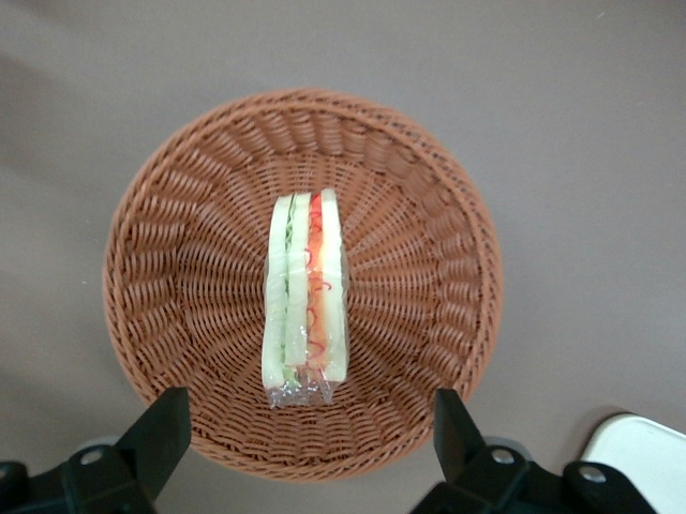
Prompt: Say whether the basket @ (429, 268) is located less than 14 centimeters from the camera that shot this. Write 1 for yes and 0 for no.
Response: 0

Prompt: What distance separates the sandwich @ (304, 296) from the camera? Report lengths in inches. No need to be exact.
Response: Estimated at 10 inches.

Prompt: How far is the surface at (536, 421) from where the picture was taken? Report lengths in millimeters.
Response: The depth is 377 millimeters.

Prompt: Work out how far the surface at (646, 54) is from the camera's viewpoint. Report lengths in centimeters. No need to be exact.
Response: Around 34 centimeters.

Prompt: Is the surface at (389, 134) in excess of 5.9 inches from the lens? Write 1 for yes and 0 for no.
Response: 1

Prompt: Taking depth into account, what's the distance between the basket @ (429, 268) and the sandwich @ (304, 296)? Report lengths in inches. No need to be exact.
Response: Roughly 5 inches in a straight line.

